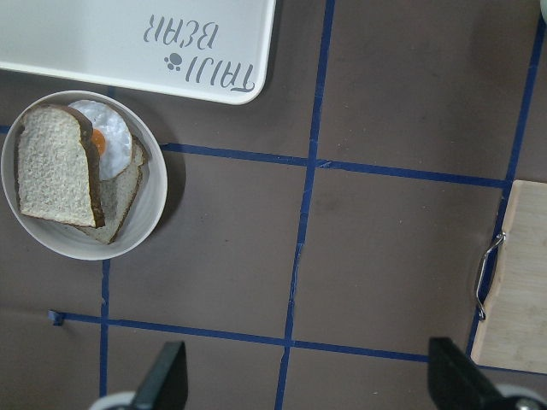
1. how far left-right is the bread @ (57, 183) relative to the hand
26.5 centimeters left
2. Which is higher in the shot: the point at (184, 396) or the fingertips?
the fingertips
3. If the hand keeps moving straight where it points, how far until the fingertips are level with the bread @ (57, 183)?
30.0 centimeters
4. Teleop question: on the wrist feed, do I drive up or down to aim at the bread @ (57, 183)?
up
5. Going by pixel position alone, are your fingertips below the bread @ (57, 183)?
yes
